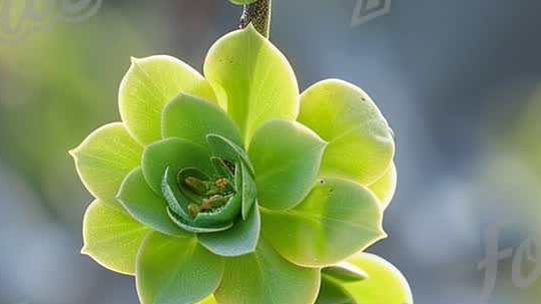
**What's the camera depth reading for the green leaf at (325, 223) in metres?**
0.216 meters

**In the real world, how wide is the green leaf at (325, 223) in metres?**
0.010 meters

